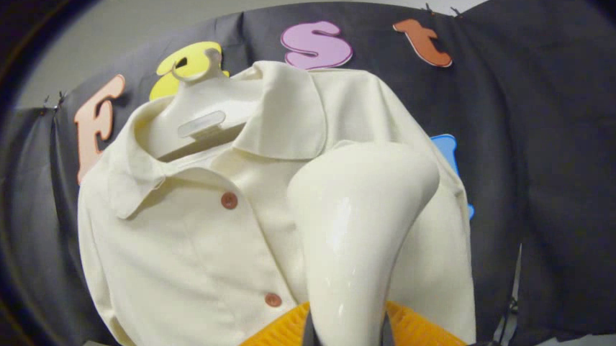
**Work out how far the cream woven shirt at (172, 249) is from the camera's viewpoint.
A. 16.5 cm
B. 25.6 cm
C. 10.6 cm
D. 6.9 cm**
A

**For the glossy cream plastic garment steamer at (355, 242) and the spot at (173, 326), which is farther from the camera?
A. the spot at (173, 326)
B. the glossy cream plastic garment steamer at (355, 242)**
A

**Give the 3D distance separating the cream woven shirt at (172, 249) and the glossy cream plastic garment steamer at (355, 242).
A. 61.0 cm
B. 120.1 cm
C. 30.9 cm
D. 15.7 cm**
D

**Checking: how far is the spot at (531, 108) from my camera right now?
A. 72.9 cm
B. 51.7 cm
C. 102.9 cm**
B

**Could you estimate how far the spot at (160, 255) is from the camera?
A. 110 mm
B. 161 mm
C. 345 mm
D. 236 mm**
B

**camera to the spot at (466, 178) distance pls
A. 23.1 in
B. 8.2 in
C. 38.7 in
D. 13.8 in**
A

